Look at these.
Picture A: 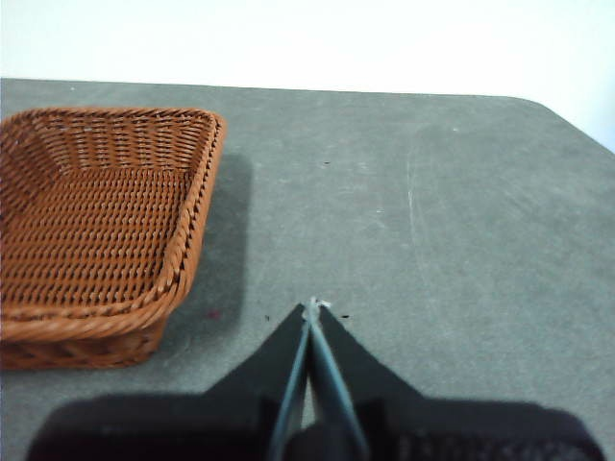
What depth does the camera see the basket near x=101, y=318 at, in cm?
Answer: 20.8 centimetres
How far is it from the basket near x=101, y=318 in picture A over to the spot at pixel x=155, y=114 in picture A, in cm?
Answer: 26.6 centimetres
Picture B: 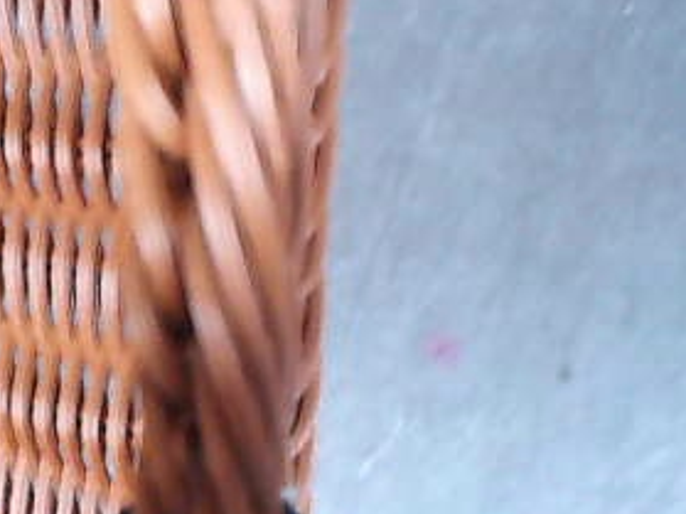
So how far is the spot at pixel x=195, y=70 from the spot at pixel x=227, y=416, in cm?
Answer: 3.0 centimetres
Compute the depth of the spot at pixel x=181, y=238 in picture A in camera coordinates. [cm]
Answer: 25.6 centimetres
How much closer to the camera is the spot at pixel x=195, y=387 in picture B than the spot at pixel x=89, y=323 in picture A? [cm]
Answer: 10.8 centimetres
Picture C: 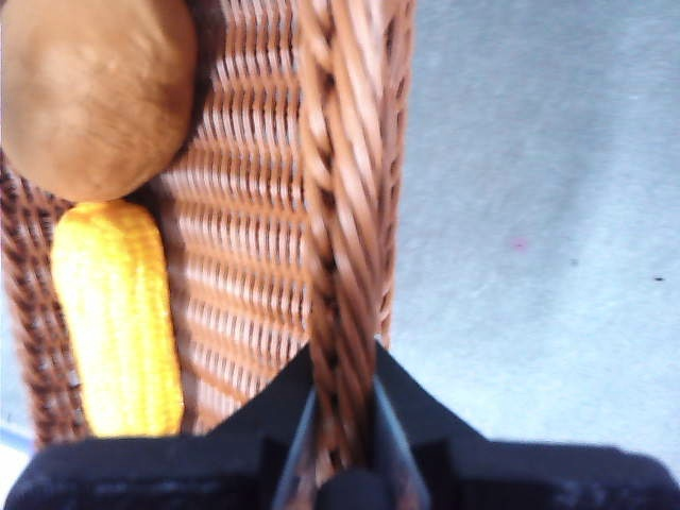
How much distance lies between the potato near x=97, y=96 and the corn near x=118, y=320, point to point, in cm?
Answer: 9.0 centimetres
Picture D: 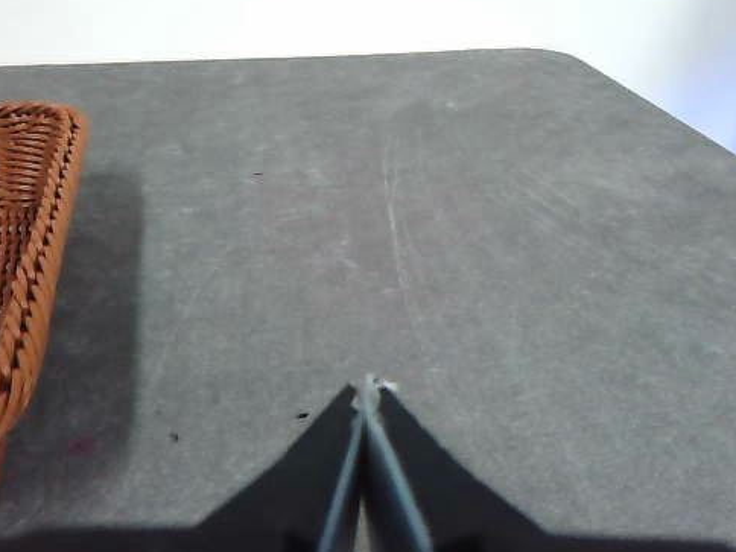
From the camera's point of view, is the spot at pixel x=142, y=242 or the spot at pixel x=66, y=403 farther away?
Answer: The spot at pixel x=142, y=242
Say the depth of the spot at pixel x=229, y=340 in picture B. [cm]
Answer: 9.5 centimetres
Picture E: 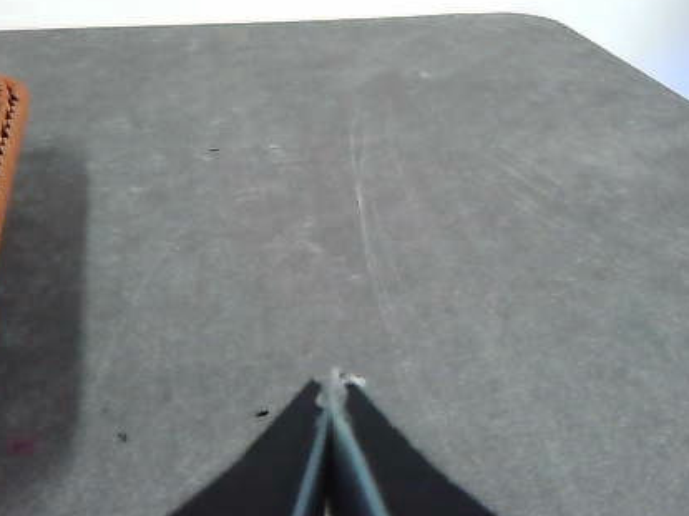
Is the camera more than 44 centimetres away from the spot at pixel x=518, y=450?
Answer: No
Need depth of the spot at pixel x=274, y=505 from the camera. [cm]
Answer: 8.5 centimetres
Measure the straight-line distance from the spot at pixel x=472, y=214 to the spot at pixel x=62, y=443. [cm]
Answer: 26.1 centimetres
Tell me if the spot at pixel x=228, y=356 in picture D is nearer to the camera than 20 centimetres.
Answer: No
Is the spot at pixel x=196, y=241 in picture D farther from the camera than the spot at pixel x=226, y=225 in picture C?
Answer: Yes
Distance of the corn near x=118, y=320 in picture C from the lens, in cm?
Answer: 19.9 centimetres
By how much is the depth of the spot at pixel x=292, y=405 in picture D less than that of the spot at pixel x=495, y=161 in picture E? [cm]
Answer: 19.8 centimetres
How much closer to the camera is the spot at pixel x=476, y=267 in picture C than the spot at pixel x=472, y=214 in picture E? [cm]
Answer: 10.1 centimetres
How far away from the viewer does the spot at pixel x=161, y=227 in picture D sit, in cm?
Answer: 43.1 centimetres
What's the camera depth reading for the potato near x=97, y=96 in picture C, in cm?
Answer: 16.1 centimetres
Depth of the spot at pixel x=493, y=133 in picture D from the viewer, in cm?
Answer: 58.4 centimetres
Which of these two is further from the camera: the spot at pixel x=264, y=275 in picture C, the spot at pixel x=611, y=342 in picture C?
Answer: The spot at pixel x=611, y=342 in picture C
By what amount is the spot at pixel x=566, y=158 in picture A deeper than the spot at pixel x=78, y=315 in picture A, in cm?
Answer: 34.0 centimetres
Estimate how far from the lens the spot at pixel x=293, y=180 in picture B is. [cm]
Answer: 9.6 centimetres
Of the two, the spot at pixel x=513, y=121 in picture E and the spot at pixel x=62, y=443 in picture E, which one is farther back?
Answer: The spot at pixel x=513, y=121 in picture E
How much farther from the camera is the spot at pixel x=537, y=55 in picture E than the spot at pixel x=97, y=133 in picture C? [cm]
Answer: 54.5 centimetres
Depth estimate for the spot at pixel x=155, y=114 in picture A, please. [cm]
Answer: 42.0 centimetres
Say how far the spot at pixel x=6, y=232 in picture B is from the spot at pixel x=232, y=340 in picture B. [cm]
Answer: 9.7 centimetres
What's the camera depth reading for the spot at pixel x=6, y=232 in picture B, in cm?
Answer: 17.9 centimetres
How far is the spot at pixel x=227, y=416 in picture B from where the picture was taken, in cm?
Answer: 9.6 centimetres
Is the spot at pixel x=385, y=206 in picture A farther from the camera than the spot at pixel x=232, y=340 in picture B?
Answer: Yes
